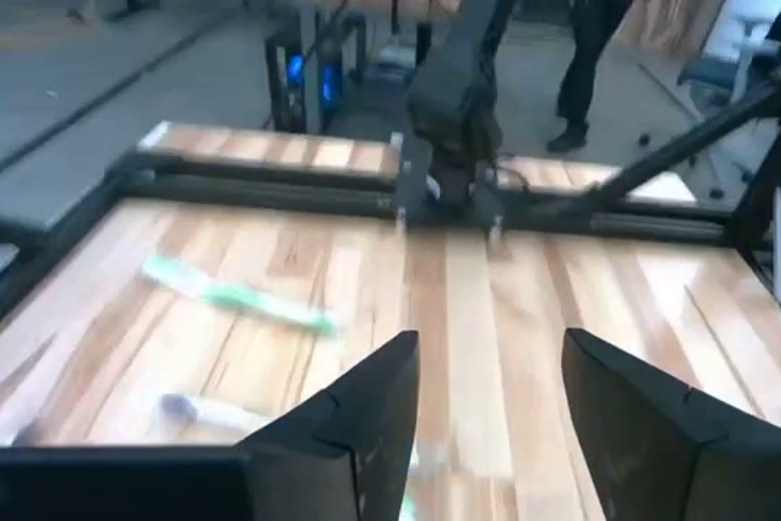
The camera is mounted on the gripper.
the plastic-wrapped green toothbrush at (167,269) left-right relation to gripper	left
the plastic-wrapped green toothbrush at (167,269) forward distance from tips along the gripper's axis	30.9 cm
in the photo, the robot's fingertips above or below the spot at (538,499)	above
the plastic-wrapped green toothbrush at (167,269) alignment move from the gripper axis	left by 28.0 cm; down by 9.7 cm
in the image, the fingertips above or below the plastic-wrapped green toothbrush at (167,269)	below
